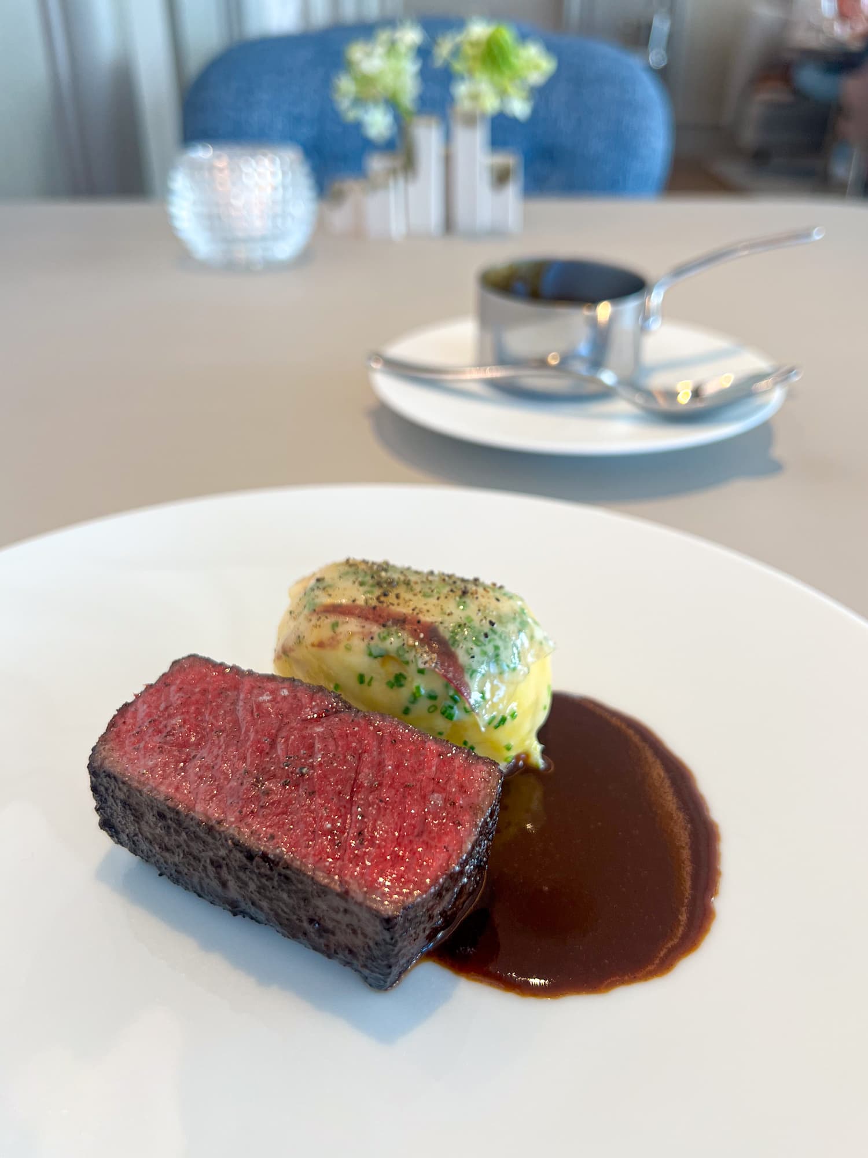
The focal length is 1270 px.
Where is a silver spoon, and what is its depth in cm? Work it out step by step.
Position in the image: (590, 384)
Endpoints: (368, 363), (791, 381)
Apparent size = √((791 - 368)² + (381 - 363)²) = 423 px
Actual size ≈ 16.4 cm
Depth = focal length · actual size / apparent size = 1270 · 16.4 / 423 = 49.2 cm
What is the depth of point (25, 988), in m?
0.308
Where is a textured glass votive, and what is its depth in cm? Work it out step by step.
Position in the image: (242, 202)
Endpoints: (168, 197), (315, 208)
Apparent size = √((315 - 168)² + (208 - 197)²) = 147 px
Actual size ≈ 7.6 cm
Depth = focal length · actual size / apparent size = 1270 · 7.6 / 147 = 65.7 cm
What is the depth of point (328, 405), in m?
0.530
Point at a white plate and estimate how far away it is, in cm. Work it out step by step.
Position in the image: (574, 414)
Endpoints: (376, 394), (782, 397)
Apparent size = √((782 - 376)² + (397 - 394)²) = 406 px
Actual size ≈ 15.7 cm
Depth = focal length · actual size / apparent size = 1270 · 15.7 / 406 = 49.1 cm
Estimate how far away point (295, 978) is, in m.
0.316
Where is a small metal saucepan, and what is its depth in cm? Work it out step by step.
Position in the image: (585, 307)
Endpoints: (479, 332), (821, 235)
Apparent size = √((821 - 479)² + (332 - 235)²) = 355 px
Actual size ≈ 14.3 cm
Depth = focal length · actual size / apparent size = 1270 · 14.3 / 355 = 51.2 cm
